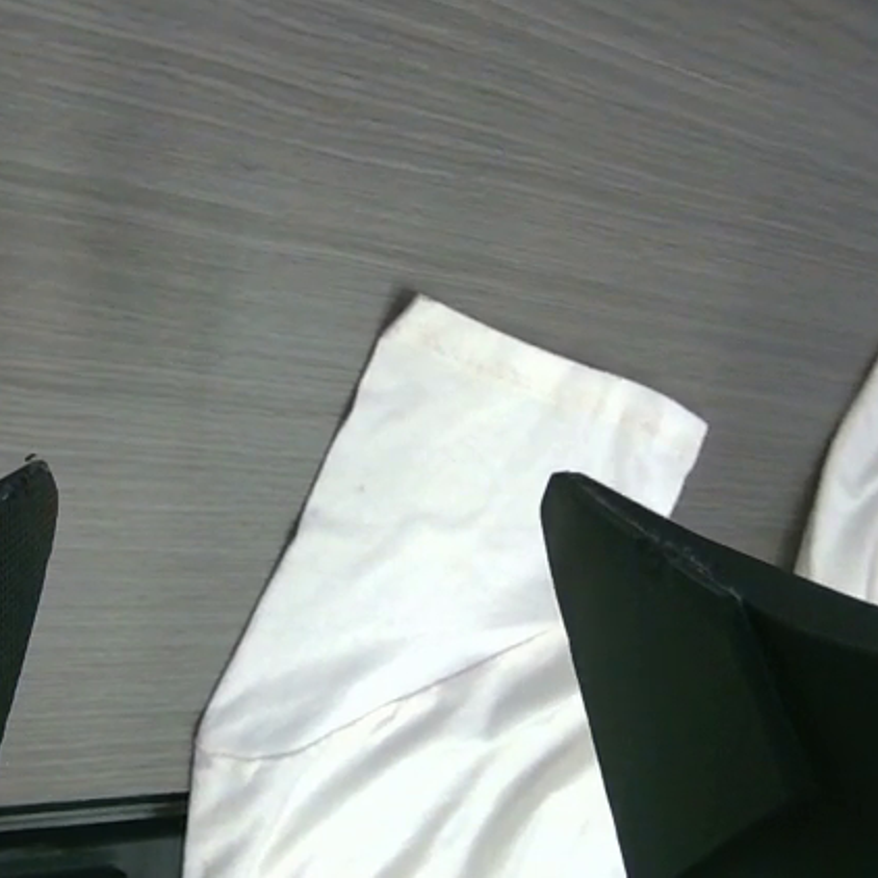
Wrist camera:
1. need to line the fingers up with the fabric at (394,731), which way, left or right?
Right.
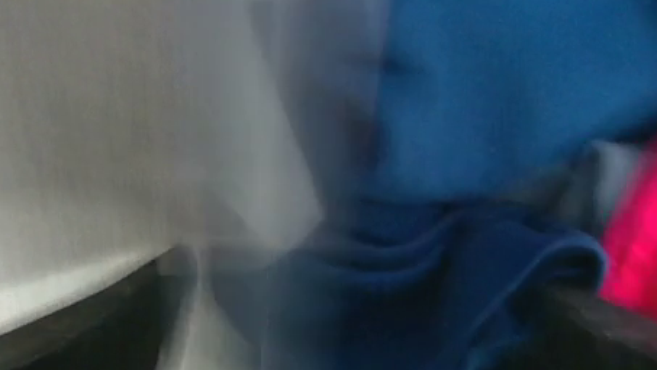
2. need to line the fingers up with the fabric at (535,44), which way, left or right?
Right.
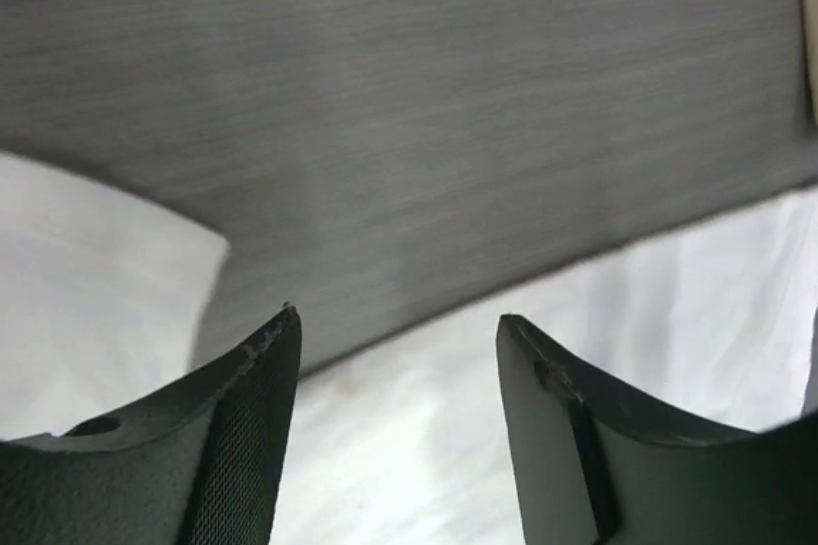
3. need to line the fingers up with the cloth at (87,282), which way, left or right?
Left.
